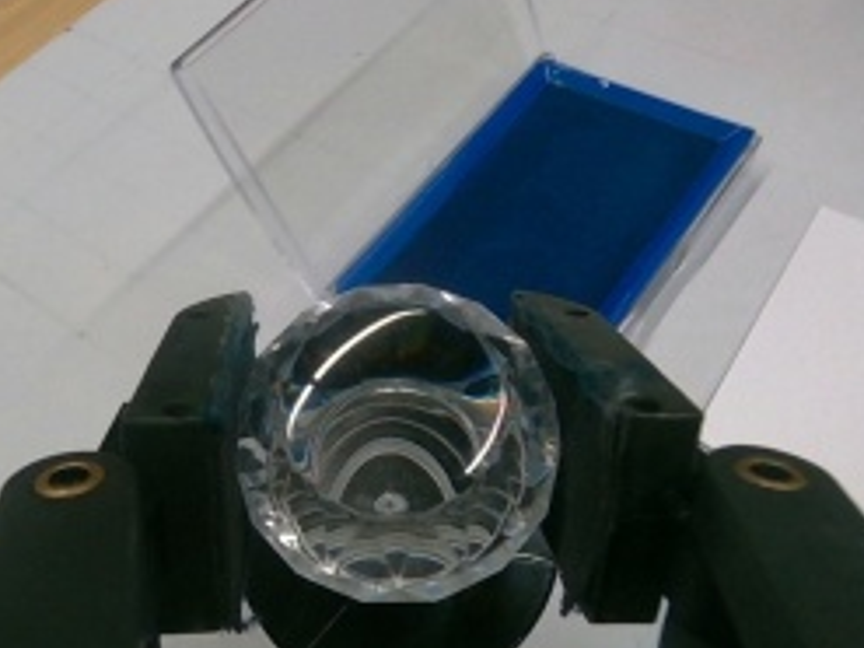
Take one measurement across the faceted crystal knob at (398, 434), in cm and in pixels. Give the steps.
True span ~ 4.0 cm
Opposite edges: (398, 288), (398, 600)
Span in the image = 600 - 288 = 312 px
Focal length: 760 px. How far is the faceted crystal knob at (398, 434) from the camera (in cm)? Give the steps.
Distance from the camera = focal length * true span / span in the image = 760 * 4.0 / 312 = 9.7 cm
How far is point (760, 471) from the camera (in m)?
0.08
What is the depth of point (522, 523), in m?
0.09
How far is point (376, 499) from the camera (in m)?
0.10
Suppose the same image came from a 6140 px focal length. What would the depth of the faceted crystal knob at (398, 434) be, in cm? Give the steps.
Distance from the camera = focal length * true span / span in the image = 6140 * 4.0 / 312 = 78.7 cm
